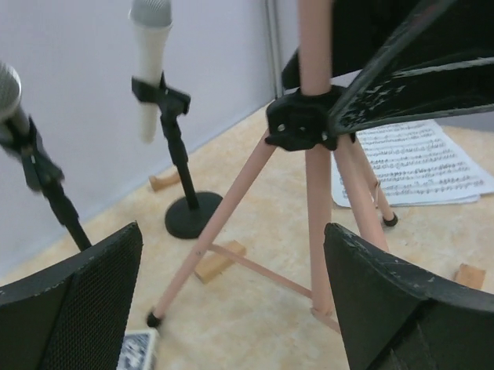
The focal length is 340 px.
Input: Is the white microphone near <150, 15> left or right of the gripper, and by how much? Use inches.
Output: left: 3.6 in
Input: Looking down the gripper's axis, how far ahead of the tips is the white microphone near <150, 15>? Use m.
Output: 0.297 m
